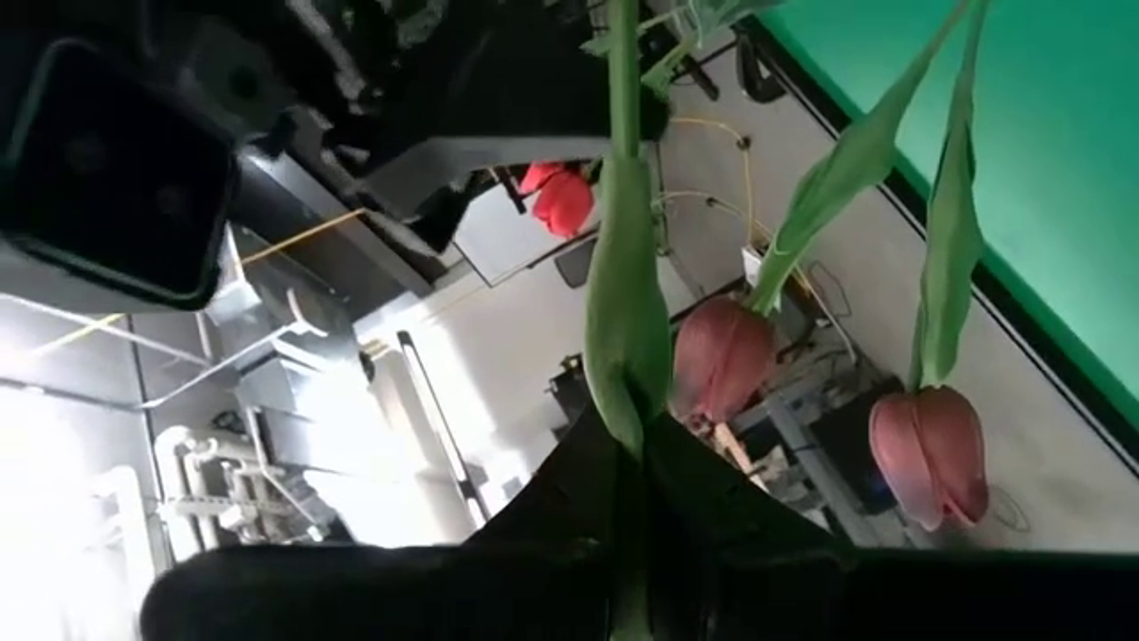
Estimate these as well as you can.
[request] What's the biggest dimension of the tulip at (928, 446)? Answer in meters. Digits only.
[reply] 0.047
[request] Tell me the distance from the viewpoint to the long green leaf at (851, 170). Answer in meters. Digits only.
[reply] 0.200
